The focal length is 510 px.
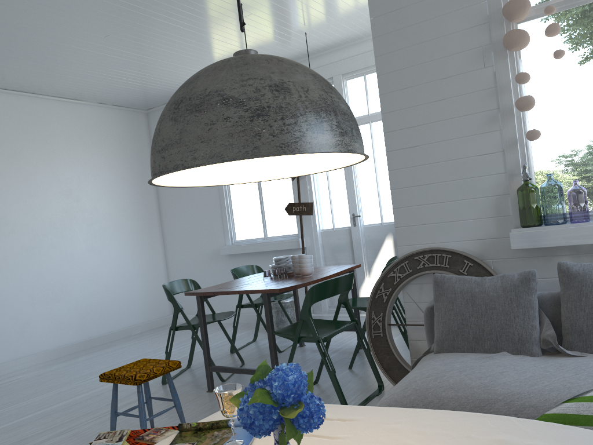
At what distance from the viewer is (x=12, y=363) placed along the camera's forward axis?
21.5ft

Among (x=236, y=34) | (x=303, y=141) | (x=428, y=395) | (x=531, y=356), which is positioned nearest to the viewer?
(x=303, y=141)

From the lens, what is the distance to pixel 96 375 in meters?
5.84

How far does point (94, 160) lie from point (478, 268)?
6.27 metres

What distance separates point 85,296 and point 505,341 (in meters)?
6.29

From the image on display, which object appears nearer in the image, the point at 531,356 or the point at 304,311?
the point at 531,356

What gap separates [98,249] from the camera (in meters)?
7.79

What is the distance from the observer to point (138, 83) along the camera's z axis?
286 inches

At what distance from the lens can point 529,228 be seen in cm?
334

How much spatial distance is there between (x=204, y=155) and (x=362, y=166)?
5.76 meters

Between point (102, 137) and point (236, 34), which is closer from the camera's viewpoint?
point (236, 34)

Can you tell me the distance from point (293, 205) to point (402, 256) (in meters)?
3.31

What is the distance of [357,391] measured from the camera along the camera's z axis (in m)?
4.22

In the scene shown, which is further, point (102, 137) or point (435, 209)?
point (102, 137)

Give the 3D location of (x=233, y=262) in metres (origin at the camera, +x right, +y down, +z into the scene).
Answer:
(-0.98, 0.47, 8.03)

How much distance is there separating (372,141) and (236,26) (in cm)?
219

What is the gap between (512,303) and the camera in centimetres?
299

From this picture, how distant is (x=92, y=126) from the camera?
26.0 feet

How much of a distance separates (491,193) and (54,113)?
633cm

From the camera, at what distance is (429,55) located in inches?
148

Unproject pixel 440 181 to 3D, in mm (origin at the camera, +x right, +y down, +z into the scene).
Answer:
(1062, -370, 3788)

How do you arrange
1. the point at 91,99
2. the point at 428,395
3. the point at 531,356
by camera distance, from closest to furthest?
the point at 428,395 → the point at 531,356 → the point at 91,99

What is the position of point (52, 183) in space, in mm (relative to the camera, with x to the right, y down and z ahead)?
(-3452, -686, 7280)
